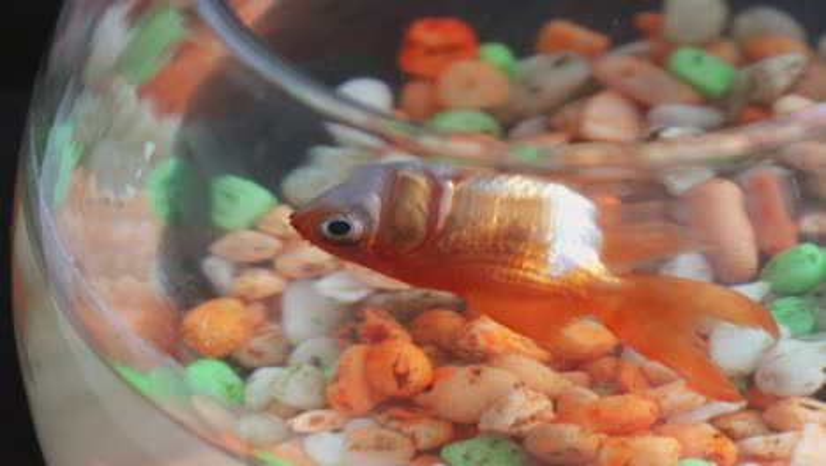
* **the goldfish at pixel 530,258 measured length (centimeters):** 5
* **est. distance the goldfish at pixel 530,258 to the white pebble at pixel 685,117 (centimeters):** 12
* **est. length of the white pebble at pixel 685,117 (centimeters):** 1
